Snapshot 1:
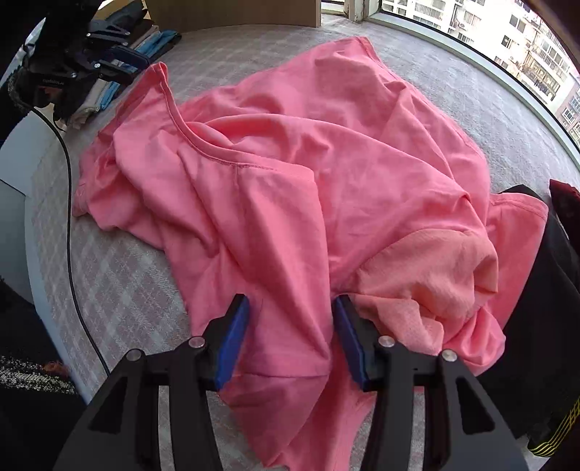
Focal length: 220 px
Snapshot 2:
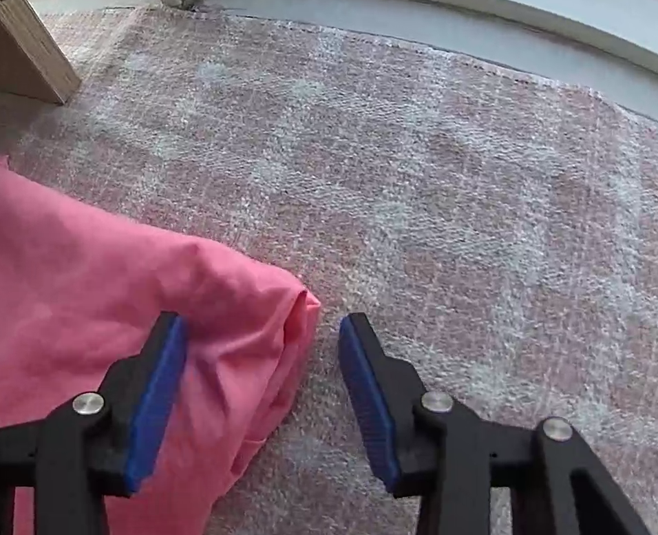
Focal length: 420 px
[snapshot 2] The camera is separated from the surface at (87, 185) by 18.5 centimetres.
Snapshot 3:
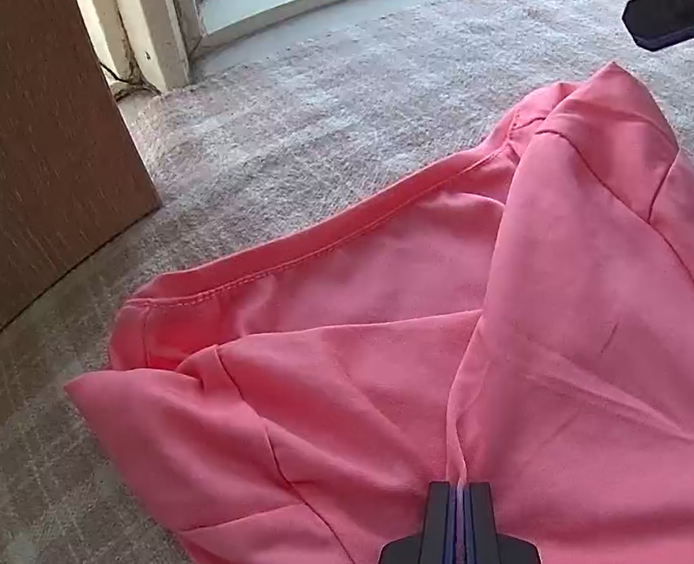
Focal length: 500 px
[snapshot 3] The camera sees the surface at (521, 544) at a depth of 8.3 centimetres.
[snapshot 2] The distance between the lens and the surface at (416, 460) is 7.4 centimetres.
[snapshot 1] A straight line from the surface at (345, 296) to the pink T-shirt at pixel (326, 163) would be 8.7 centimetres long.
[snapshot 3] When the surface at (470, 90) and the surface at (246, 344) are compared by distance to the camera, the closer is the surface at (246, 344).
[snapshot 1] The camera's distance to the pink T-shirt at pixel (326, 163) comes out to 14.3 centimetres.
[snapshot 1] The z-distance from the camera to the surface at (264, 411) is 10.1 centimetres.
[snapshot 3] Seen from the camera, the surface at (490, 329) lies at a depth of 13.6 centimetres.
